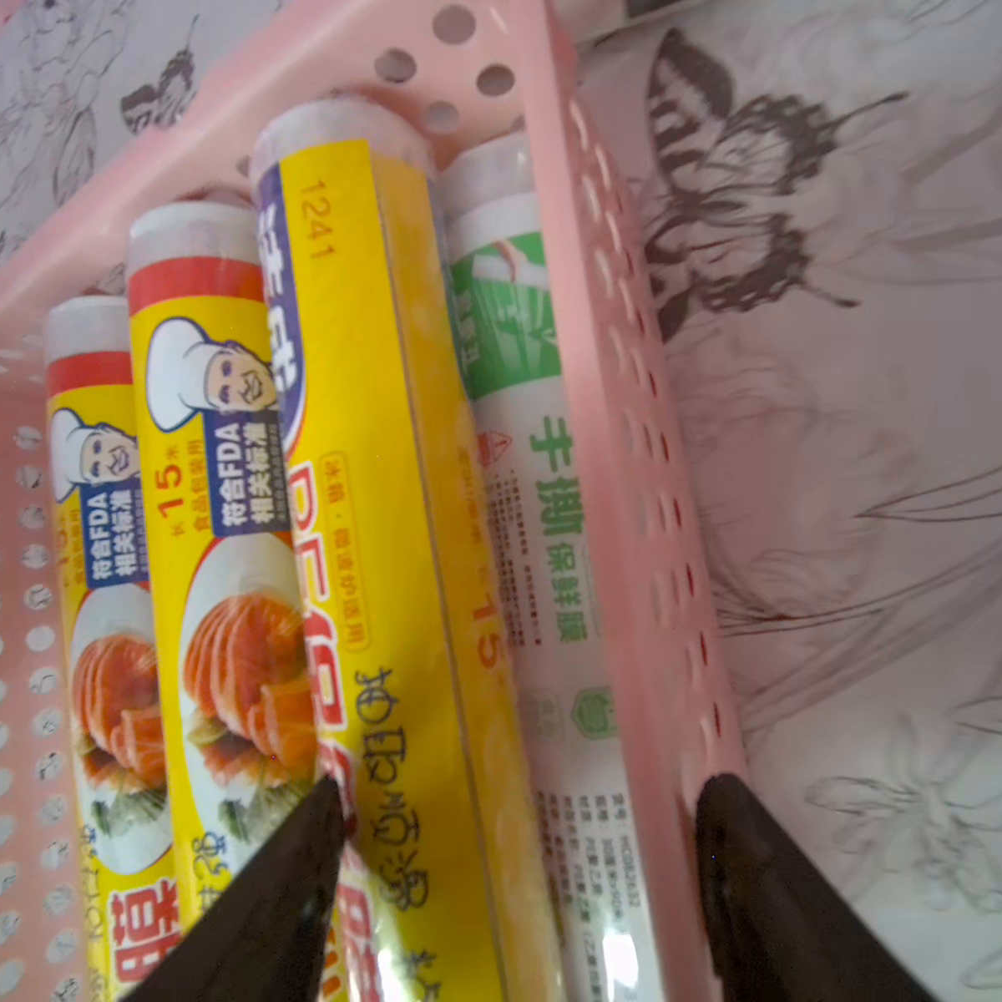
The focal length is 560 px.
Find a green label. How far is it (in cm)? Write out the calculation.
Location: (500, 276)
Opposite edges: (491, 243), (513, 385)
Size in the image = sqrt((513 - 491)**2 + (385 - 243)**2) = 144 px
Physical size ~ 2.7 cm
Depth = focal length * physical size / size in the image = 560 * 2.7 / 144 = 10.5 cm
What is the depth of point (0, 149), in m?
0.37
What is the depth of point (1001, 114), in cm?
12.2
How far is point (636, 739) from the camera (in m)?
0.08
